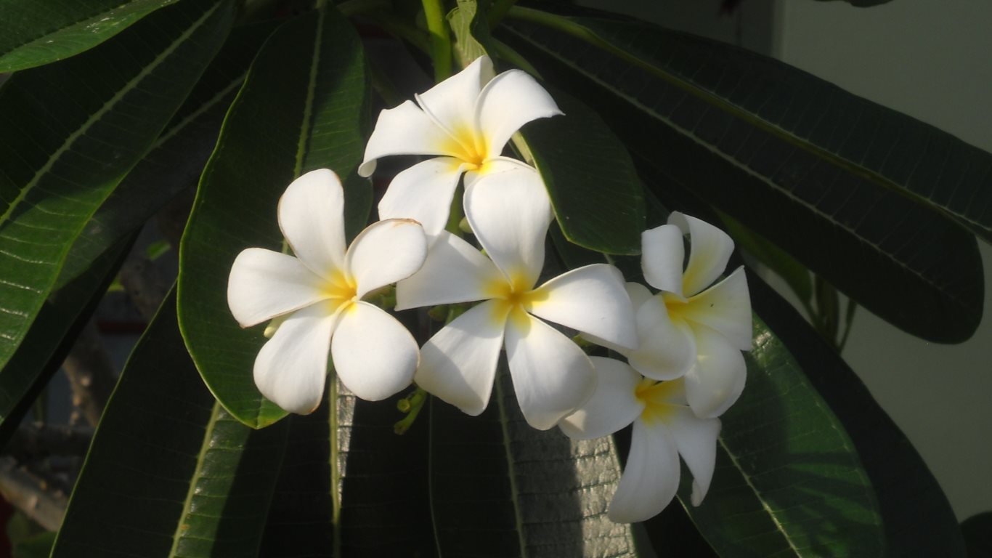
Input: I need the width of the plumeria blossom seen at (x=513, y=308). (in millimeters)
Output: 76 millimeters
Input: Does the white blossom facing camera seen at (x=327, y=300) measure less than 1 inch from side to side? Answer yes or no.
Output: no
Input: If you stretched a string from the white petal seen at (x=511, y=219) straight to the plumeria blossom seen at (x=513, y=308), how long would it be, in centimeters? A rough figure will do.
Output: 3 centimeters
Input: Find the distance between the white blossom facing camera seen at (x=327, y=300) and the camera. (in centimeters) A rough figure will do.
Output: 35 centimeters
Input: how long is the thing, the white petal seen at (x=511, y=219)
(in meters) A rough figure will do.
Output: 0.04 meters
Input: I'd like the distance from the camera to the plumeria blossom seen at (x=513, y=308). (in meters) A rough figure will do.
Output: 0.34 meters
